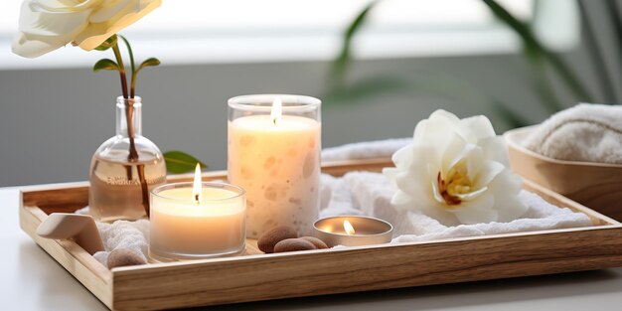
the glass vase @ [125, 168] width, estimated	2.3 inches
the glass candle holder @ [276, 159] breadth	2.8 inches
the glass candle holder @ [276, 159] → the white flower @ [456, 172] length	5.5 inches
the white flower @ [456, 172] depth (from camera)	44.4 inches
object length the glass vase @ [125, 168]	3.7 inches
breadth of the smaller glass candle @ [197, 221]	2.6 inches
